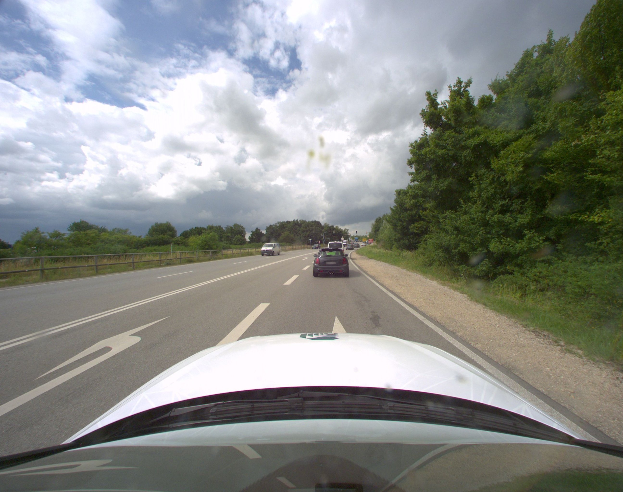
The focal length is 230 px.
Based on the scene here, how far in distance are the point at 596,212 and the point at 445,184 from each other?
5294 millimetres

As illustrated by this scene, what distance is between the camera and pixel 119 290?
341 inches

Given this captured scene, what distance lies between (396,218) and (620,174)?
23.9 meters

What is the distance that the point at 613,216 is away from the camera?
536 cm

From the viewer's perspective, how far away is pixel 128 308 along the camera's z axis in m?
5.96

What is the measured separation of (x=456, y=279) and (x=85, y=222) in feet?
212

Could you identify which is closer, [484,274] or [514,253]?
[514,253]

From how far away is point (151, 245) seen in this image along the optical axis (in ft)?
164

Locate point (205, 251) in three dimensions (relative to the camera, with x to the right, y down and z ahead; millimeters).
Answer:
(-16232, 943, 34259)

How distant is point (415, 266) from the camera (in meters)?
16.2

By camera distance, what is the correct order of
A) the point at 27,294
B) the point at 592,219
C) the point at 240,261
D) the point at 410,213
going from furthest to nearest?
the point at 410,213 → the point at 240,261 → the point at 27,294 → the point at 592,219

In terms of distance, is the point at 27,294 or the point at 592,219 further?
the point at 27,294

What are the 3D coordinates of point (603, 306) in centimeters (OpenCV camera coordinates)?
(522, 111, 422)

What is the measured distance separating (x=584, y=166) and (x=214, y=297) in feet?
35.3

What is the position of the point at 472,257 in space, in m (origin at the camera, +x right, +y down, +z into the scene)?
(7.38, 0.62, 10.95)

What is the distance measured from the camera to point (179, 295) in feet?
24.6

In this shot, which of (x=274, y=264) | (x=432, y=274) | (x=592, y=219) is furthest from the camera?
(x=274, y=264)

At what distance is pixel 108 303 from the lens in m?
6.51

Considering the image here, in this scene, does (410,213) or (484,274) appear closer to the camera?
(484,274)

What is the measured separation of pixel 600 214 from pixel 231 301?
9486mm

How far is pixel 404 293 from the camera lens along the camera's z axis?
297 inches

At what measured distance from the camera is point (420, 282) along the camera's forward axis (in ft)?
34.3

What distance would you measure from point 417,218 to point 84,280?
95.2 feet
